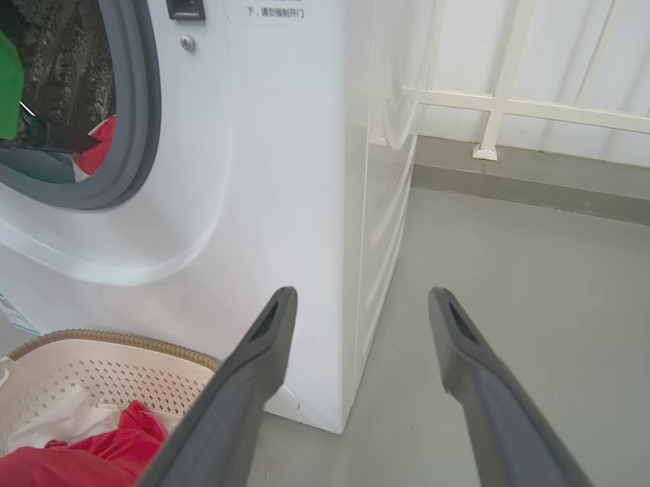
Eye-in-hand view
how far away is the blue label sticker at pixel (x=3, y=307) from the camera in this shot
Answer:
approx. 545 millimeters
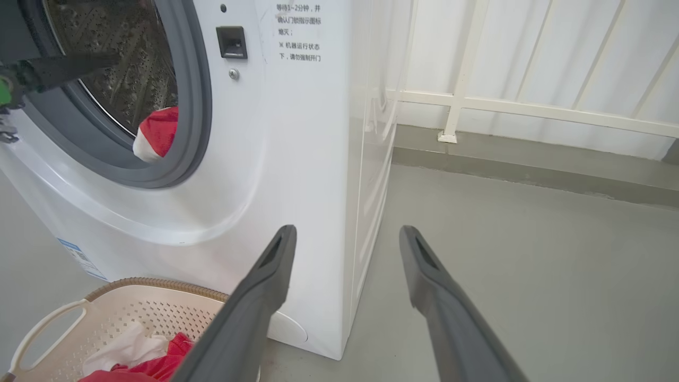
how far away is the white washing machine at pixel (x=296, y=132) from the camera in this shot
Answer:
approx. 205 millimeters
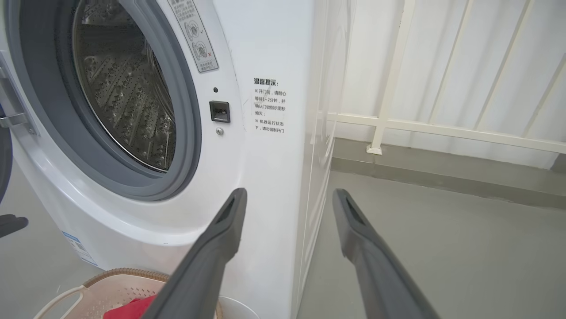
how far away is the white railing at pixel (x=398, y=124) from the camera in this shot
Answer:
approx. 1013 millimeters
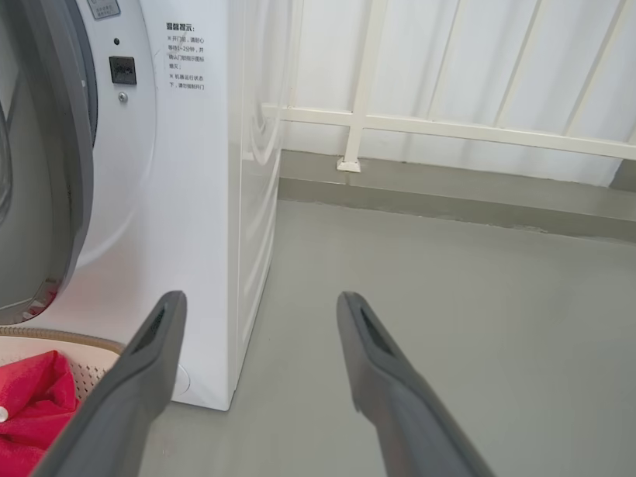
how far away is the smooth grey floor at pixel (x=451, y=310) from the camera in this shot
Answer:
approx. 863 millimeters
